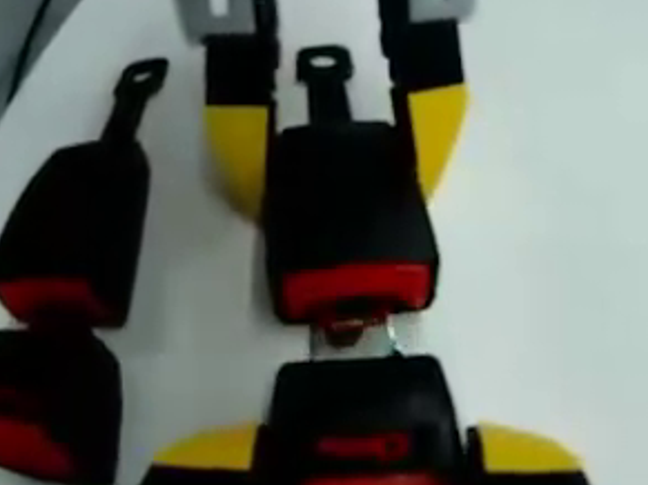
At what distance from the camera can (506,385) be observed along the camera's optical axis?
136 millimetres

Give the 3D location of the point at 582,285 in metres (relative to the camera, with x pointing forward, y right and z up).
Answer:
(0.154, 0.094, -0.017)

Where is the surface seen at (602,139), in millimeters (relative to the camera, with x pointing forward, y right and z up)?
(195, 134, 49)

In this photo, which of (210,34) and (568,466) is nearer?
(568,466)

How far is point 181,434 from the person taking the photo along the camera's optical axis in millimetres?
133

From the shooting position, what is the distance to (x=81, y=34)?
27.1 centimetres

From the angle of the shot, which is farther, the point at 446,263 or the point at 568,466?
the point at 446,263

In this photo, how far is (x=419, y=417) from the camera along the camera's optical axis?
0.11m

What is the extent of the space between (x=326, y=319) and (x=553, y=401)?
0.08 metres

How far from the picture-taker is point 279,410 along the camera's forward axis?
0.392ft

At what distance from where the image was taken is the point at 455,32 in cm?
13.3

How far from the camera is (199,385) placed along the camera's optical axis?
0.14 m

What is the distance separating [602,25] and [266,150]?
26.4cm

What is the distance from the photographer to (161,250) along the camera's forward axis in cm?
17.0

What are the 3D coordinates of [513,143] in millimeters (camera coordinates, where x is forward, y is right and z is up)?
(194, 84, 44)

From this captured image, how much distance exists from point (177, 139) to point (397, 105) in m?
0.10

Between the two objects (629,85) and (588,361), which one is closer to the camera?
(588,361)

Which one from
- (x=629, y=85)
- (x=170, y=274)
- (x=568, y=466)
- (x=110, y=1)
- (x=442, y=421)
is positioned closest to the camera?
(x=568, y=466)

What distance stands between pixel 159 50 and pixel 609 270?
0.26 metres

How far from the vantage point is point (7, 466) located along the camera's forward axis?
0.352ft

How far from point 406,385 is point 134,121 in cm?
17.0

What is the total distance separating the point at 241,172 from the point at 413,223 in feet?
0.20

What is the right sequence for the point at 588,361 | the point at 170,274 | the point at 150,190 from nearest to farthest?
the point at 588,361 < the point at 170,274 < the point at 150,190
